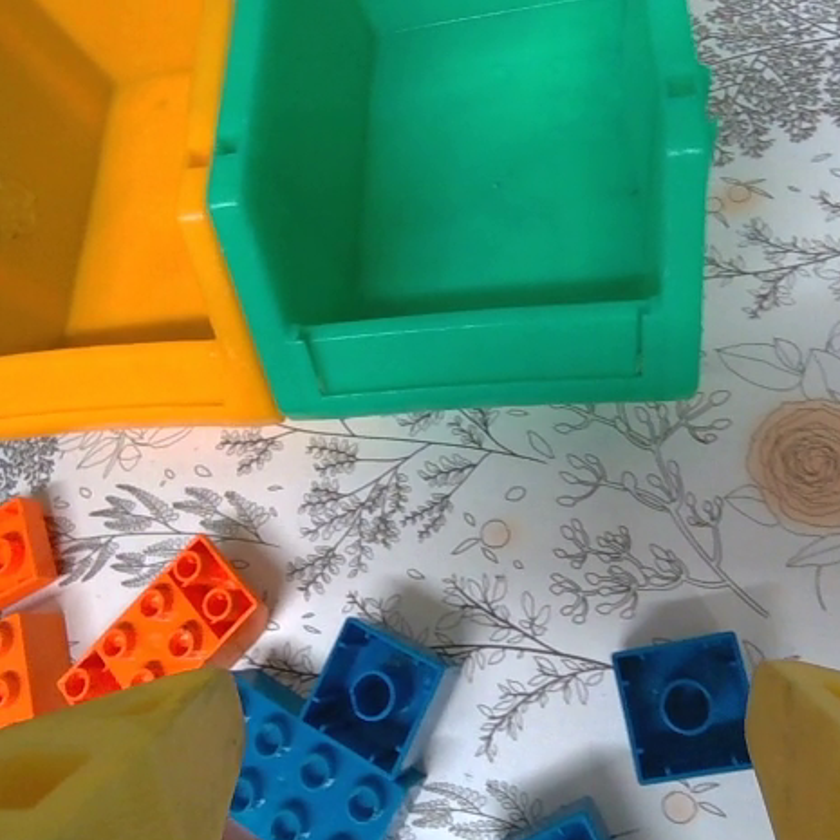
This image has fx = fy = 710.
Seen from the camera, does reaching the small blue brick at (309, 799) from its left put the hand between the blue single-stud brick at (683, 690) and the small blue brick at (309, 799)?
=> No
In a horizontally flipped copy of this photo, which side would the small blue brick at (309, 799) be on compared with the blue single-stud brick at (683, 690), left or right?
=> Right
